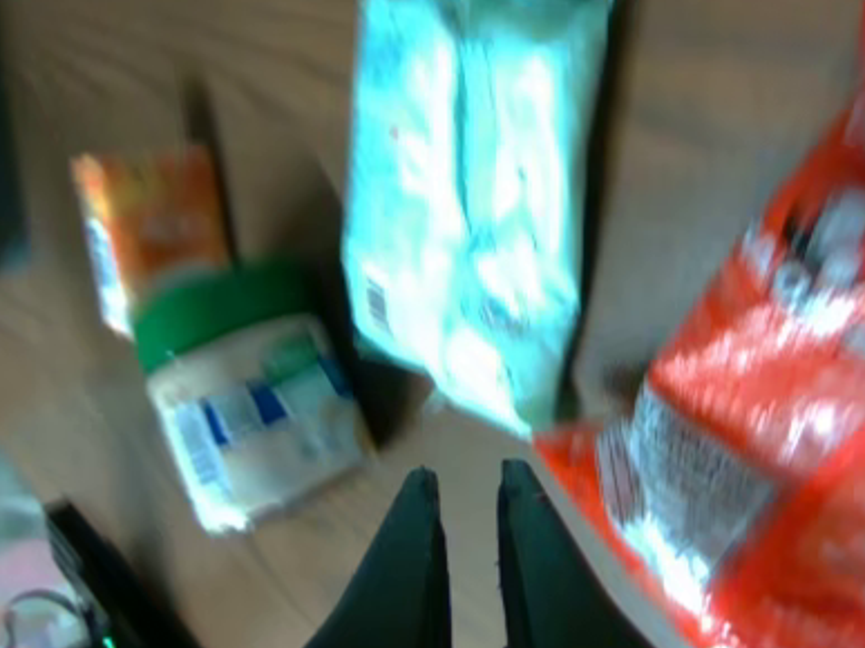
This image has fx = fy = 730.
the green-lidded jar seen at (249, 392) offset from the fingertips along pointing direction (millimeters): 126
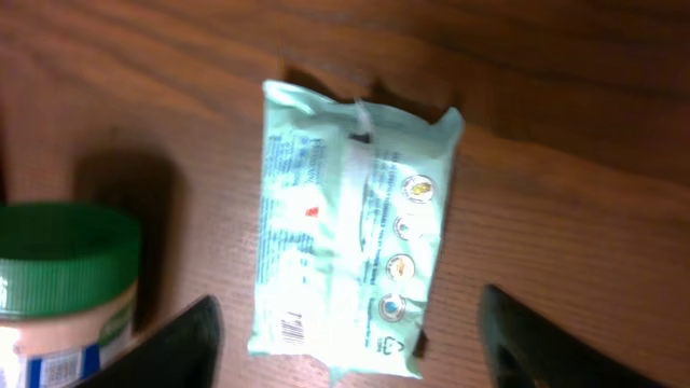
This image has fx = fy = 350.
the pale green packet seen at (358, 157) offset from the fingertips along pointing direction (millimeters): 60
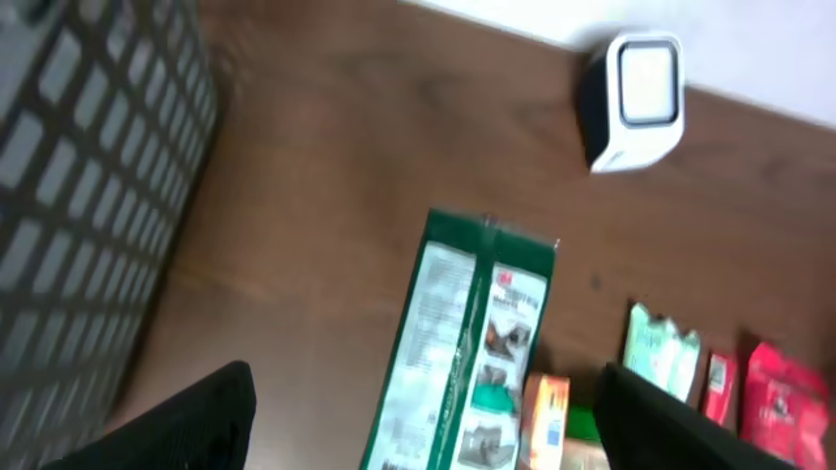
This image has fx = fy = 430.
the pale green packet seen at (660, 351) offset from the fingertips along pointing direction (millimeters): 253
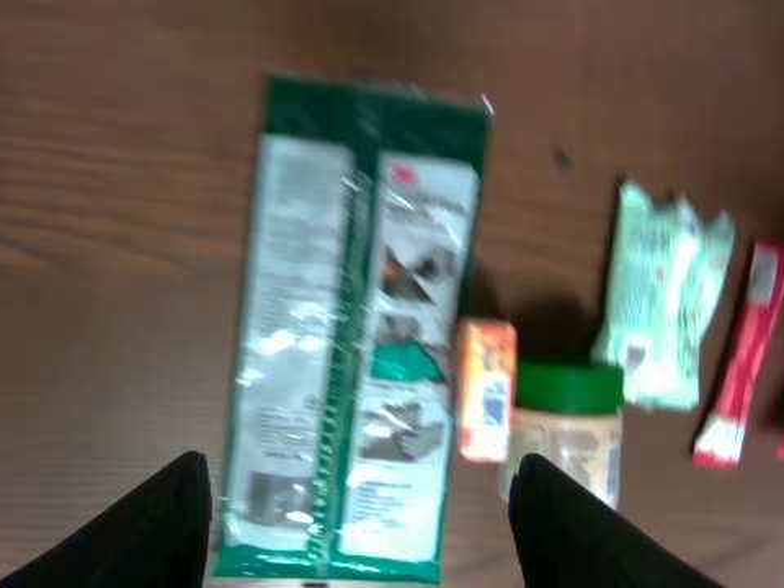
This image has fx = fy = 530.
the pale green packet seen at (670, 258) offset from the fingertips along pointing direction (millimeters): 232
